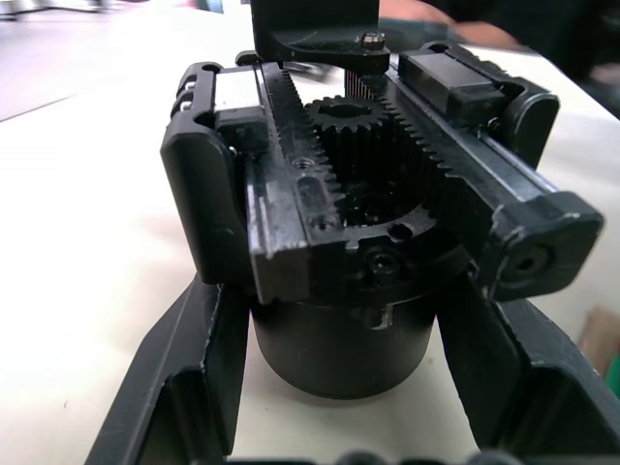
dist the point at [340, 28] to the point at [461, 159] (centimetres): 4.6
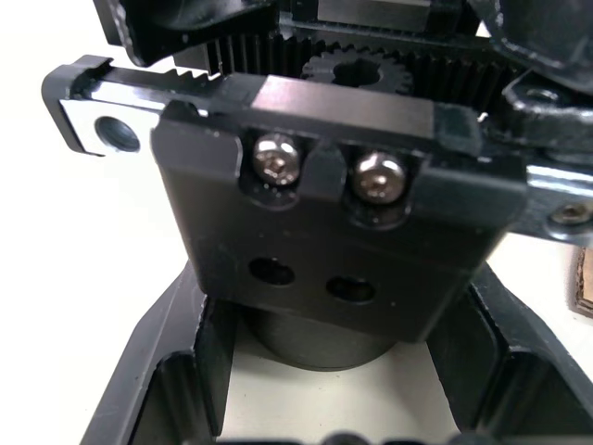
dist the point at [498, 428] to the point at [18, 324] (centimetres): 10.6
